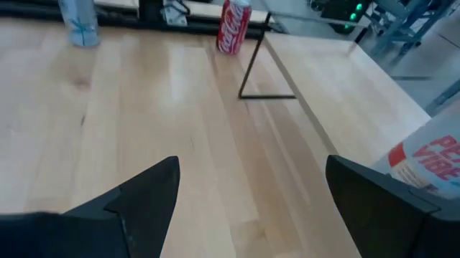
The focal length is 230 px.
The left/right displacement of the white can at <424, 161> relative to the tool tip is 5.4 inches to the right.
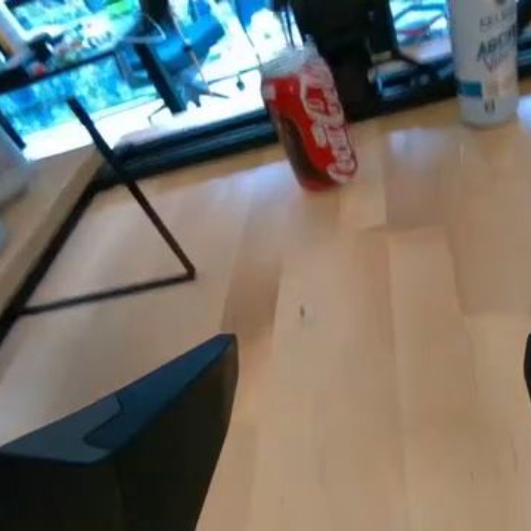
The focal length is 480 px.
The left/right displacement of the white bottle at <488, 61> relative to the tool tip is 5.1 inches to the right.
